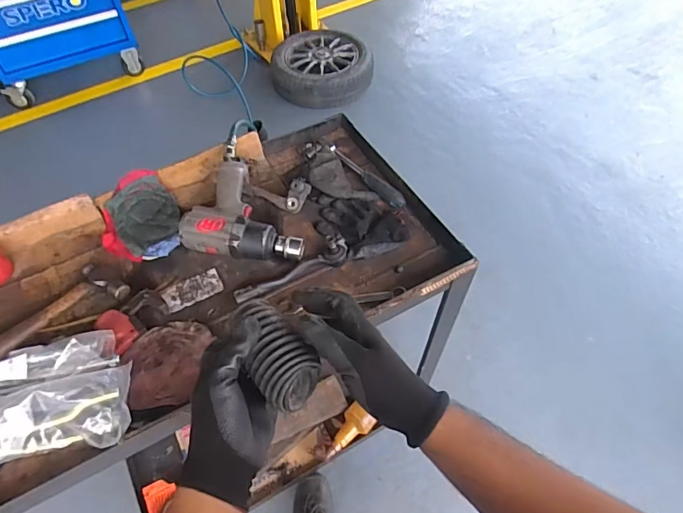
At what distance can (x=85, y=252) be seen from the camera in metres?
0.83

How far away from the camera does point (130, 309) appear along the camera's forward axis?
2.430ft

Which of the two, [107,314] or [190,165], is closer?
[107,314]

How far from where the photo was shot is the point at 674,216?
1900 mm

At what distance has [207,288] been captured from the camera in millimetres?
786

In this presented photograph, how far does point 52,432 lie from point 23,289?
29.3cm

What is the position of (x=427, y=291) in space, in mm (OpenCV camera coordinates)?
(135, 55, 718)

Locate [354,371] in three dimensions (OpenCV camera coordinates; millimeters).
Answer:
(11, 97, 384)

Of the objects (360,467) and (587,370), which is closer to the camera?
(360,467)

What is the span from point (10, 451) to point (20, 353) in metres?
0.13

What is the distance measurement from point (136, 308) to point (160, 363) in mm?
111

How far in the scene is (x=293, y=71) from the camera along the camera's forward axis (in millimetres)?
2485

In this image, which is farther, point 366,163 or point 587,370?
point 587,370

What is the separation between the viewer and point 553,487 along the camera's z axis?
13.51 inches

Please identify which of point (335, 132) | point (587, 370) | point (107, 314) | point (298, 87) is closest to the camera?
point (107, 314)

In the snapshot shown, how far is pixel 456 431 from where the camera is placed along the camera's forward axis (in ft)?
1.23

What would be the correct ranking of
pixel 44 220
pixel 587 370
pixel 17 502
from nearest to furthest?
pixel 17 502, pixel 44 220, pixel 587 370

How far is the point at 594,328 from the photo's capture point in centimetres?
164.8

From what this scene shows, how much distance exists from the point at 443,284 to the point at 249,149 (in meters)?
0.49

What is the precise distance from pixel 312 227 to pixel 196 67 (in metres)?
2.20

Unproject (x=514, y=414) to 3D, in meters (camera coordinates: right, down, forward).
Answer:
(0.563, 0.514, 1.481)

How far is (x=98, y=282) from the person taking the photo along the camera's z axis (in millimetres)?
758

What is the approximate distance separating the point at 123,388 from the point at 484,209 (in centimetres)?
182.2
